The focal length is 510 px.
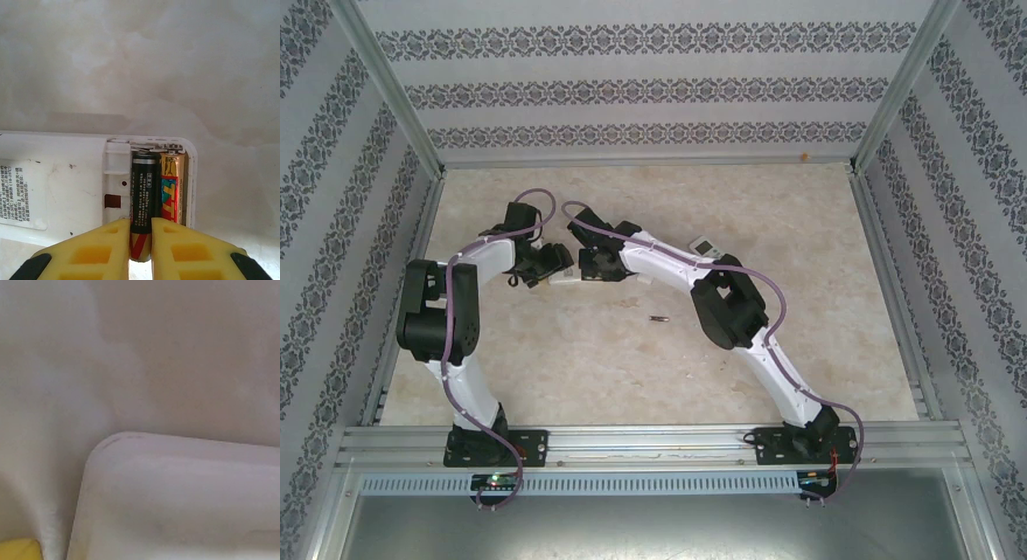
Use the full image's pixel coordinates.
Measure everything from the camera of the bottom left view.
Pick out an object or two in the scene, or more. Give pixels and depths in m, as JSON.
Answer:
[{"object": "white remote control", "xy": [218, 521], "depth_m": 0.090}]

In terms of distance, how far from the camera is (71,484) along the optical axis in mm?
101

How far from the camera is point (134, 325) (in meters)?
0.095

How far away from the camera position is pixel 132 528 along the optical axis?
0.288 feet

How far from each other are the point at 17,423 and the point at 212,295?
0.144 feet

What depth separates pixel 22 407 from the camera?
94 millimetres

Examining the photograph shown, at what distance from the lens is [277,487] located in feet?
0.304

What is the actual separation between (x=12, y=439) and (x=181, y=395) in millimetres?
33

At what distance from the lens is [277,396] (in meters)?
0.107

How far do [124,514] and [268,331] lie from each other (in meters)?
0.047

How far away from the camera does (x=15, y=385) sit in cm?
9.3

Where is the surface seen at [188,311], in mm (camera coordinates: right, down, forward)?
(10, -21, 97)

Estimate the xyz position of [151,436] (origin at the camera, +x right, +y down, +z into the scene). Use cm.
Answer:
(0.2, 0.3, 9.8)

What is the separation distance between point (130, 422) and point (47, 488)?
20 millimetres

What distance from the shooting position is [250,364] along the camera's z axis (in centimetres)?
10.4
